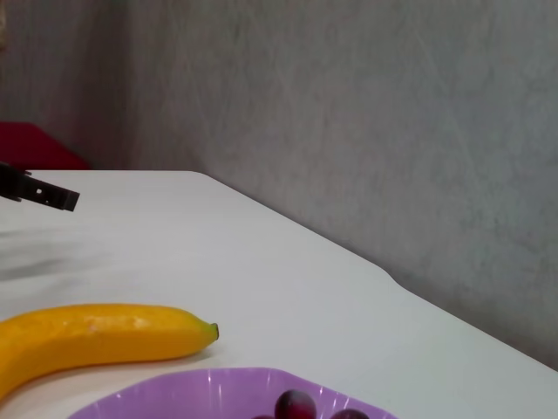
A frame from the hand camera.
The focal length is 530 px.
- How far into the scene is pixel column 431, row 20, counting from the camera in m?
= 0.621
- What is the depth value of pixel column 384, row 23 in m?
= 0.665
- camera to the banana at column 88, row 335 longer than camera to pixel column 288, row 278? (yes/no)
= No.
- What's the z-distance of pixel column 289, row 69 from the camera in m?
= 0.790
